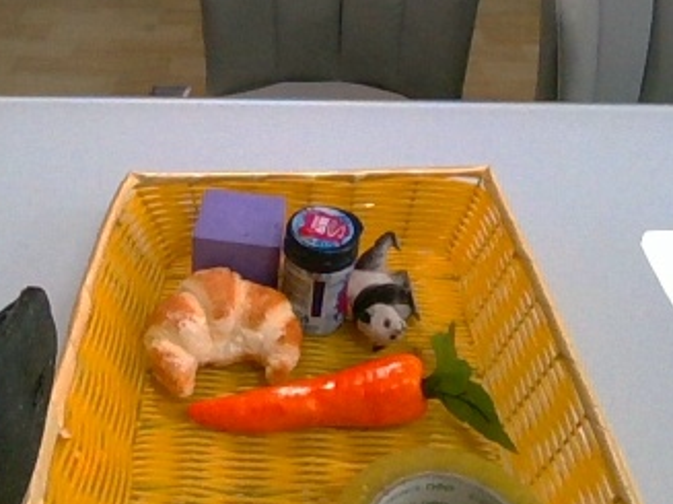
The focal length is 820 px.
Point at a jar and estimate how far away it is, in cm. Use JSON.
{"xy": [324, 233], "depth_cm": 51.0}
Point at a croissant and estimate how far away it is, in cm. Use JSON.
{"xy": [223, 319], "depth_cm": 50.1}
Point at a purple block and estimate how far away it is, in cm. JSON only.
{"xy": [241, 227], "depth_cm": 54.3}
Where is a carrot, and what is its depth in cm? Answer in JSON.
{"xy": [381, 391], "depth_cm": 46.9}
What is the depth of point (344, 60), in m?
1.389
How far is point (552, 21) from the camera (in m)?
1.098
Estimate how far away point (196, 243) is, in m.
0.537
